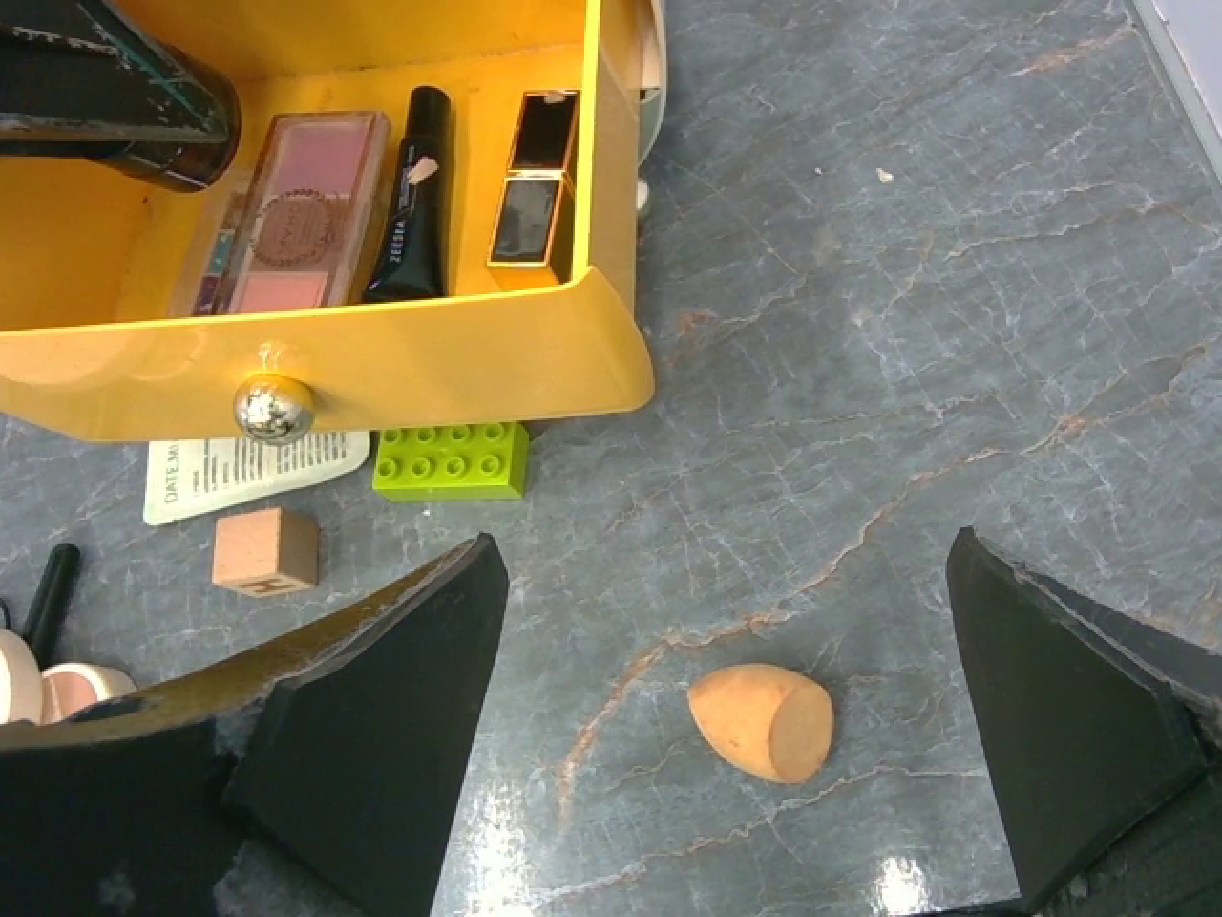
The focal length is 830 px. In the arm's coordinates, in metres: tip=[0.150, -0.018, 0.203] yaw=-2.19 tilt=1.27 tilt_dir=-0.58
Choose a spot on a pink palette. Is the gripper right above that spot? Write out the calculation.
Pink palette: at (289, 272)
Spot straight below the gripper: (785, 672)
Gap right in the image ≈ -0.166 m
Gap up in the image ≈ 0.128 m
Image right, in the arm's axes = (cos(yaw), sin(yaw)) = (cos(-2.19), sin(-2.19)) = (-0.580, -0.814)
Image up, in the arm's axes = (-sin(yaw), cos(yaw)) = (0.814, -0.580)
Move = gap right * image right + gap up * image up = -0.166 * (-0.580, -0.814) + 0.128 * (0.814, -0.580) = (0.200, 0.061) m
Goal = tip + move = (0.150, -0.018) + (0.200, 0.061) = (0.350, 0.043) m
Distance to move = sqrt(0.200^2 + 0.061^2) = 0.209 m
Lined up (within 0.02 m)? 0.209 >= 0.02, so no
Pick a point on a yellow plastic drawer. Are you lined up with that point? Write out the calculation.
Yellow plastic drawer: at (60, 239)
Spot straight below the gripper: (785, 672)
Gap right in the image ≈ -0.250 m
Gap up in the image ≈ 0.141 m
Image right, in the arm's axes = (cos(yaw), sin(yaw)) = (cos(-2.19), sin(-2.19)) = (-0.580, -0.814)
Image up, in the arm's axes = (-sin(yaw), cos(yaw)) = (0.814, -0.580)
Move = gap right * image right + gap up * image up = -0.250 * (-0.580, -0.814) + 0.141 * (0.814, -0.580) = (0.260, 0.122) m
Goal = tip + move = (0.150, -0.018) + (0.260, 0.122) = (0.410, 0.104) m
Distance to move = sqrt(0.260^2 + 0.122^2) = 0.287 m
Lined up (within 0.02 m)? 0.287 >= 0.02, so no
